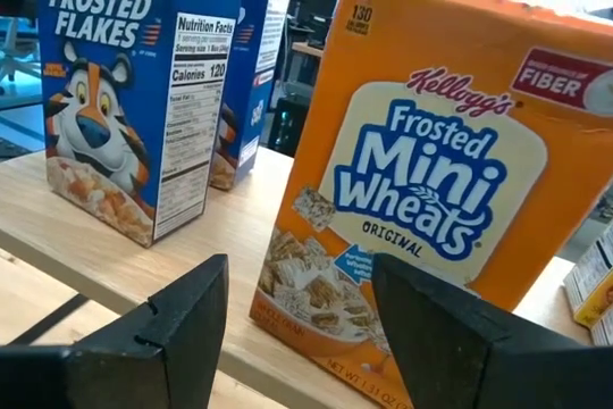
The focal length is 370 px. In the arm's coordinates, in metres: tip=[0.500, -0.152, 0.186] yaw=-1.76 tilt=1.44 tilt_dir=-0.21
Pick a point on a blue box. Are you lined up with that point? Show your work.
Blue box: pixel (117, 125)
Where the gripper would land, going straight down: (276, 370)
Gap right in the picture: about -0.078 m
Gap up in the picture: about 0.059 m
Picture right, in the arm's axes = (cos(yaw), sin(yaw)) = (cos(-1.76), sin(-1.76)) = (-0.188, -0.982)
Picture up, in the arm's axes = (-sin(yaw), cos(yaw)) = (0.982, -0.188)
Move = gap right * picture right + gap up * picture up = -0.078 * (-0.188, -0.982) + 0.059 * (0.982, -0.188) = (0.073, 0.066) m
Goal = tip + move = (0.500, -0.152) + (0.073, 0.066) = (0.573, -0.086) m
Distance to move = sqrt(0.073^2 + 0.066^2) = 0.098 m
Lined up (within 0.02 m)? 0.098 >= 0.02, so no
